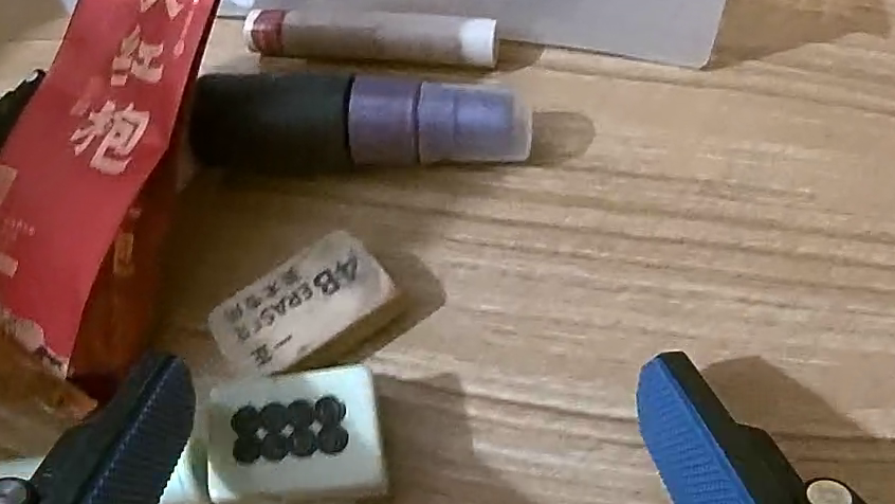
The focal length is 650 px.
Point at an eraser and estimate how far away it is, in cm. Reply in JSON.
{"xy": [331, 294], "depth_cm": 14.2}
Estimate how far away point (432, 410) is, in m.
0.133
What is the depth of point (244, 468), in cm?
11.2
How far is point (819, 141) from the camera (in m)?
0.163
